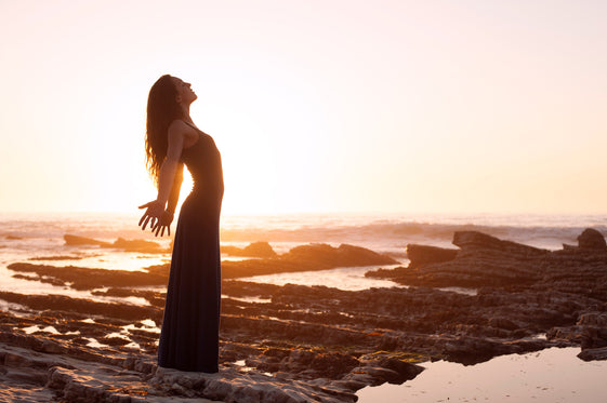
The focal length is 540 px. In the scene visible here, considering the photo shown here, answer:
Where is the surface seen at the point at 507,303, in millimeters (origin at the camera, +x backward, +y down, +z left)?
(-16164, 3036, -6104)

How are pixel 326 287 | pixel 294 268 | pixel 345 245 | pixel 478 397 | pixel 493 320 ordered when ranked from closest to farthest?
1. pixel 478 397
2. pixel 493 320
3. pixel 326 287
4. pixel 294 268
5. pixel 345 245

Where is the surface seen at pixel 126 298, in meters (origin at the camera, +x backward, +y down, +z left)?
(-19.02, 3.40, 6.20)

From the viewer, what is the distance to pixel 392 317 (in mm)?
14885

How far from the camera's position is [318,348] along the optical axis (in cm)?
1192

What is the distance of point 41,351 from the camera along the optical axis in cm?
757

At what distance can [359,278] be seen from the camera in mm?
27130

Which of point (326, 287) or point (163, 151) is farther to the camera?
point (326, 287)

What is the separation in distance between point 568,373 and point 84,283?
1946 cm

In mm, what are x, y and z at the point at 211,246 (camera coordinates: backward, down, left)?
(-5686, 476, 963)

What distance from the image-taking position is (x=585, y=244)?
1265 inches

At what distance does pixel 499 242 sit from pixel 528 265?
18.0 feet

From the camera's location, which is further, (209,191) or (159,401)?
(209,191)

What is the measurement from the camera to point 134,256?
39517mm

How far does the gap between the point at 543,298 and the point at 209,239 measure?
13.6 metres

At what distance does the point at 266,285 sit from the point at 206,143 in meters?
15.9

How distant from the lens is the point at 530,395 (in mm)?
7502

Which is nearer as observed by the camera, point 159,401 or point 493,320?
point 159,401

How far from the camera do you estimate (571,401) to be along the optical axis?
7.22 metres

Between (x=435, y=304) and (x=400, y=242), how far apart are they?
48.8 meters

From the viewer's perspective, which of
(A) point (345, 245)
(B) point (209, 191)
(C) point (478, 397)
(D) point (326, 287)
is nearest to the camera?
(B) point (209, 191)

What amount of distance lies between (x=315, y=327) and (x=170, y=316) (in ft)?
24.7

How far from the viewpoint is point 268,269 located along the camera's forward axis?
29255 mm
